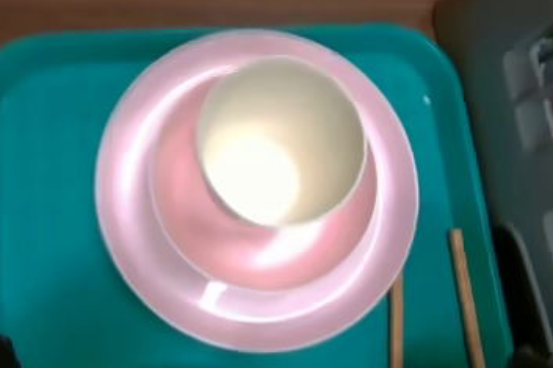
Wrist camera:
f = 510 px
between the white cup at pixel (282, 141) and the pink plate at pixel (243, 318), the smaller one irl is the white cup.
camera-frame move from the pink plate at pixel (243, 318) to the white cup at pixel (282, 141): 1.9cm to the right, 9.1cm up and 5.5cm back
